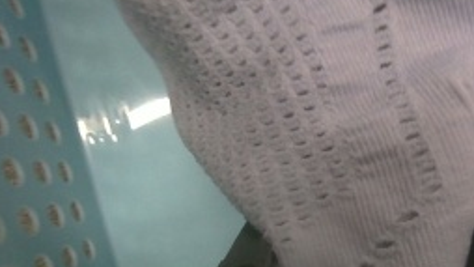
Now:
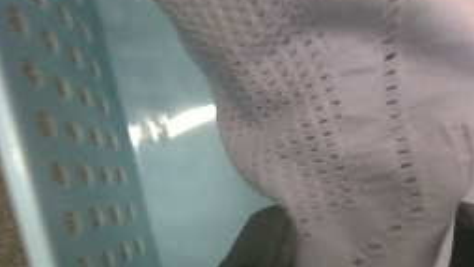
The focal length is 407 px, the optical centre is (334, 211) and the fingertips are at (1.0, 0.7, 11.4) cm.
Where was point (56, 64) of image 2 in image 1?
out of view
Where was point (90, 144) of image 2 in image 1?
[21, 136]
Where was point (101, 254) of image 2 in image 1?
[35, 263]
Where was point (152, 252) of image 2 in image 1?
[106, 257]
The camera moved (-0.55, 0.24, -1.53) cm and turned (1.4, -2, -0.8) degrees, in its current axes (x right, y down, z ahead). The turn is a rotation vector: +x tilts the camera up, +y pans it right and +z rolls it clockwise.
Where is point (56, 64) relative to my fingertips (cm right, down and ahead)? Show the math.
Same point in image 1: out of view, so can't triangulate
Estimated depth ≈ 13.4 cm
Right of the camera ≈ -9.3 cm
Down from the camera ≈ -4.9 cm
From the fingertips = (right, down, depth) - fingertips = (-9.3, -4.9, 13.4) - (1.0, 0.7, 11.4) = (-10.3, -5.6, 2.0) cm
Is that point where the fingertips would close? no
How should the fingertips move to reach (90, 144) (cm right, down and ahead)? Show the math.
Same point in image 1: (21, 136)
Lens distortion: small
Corrected for the turn = (21, 136) rotated by (-1.4, 2, 0.8) degrees = (45, 144)
Shift in x = 45 - 90 = -45 px
Pixels from centre = 45 - 334 = -289 px
Depth = (focal length · move right - pixels from centre · move ahead) / shift = (407 · (-0.55) - (-289) · (-1.53)) / (-45) = (-223.85 - 442.17) / (-45) = -666.02 / (-45) = 14.8 cm
Right of the camera = (x - centre x) · depth / focal length = (90 - 334) · 14.8 / 407 = -8.9 cm
Down from the camera = (y - centre y) · depth / focal length = (144 - 211) · 14.8 / 407 = -2.4 cm
From the fingertips = (right, down, depth) - fingertips = (-8.9, -2.4, 14.8) - (1.0, 0.7, 11.4) = (-9.9, -3.1, 3.4) cm
Is that point where the fingertips would close? no
